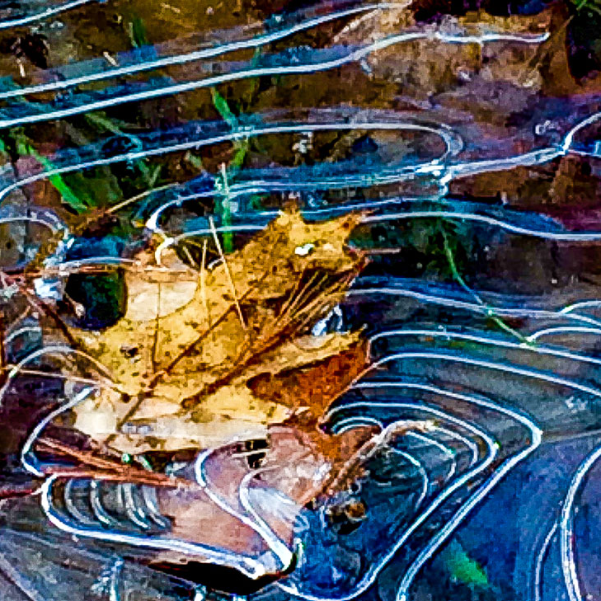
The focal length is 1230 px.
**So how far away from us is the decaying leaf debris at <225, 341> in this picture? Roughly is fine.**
442 mm.

